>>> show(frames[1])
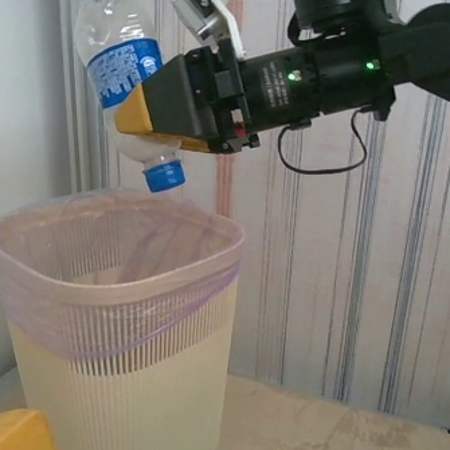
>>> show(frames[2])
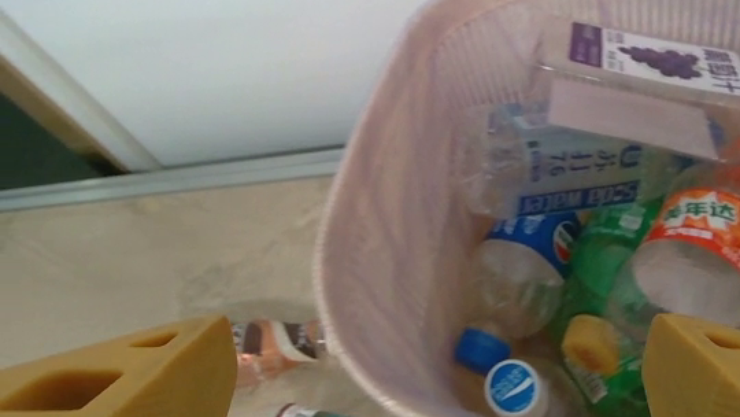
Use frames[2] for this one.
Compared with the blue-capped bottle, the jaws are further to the left in the image.
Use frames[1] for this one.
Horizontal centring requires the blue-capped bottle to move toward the right.
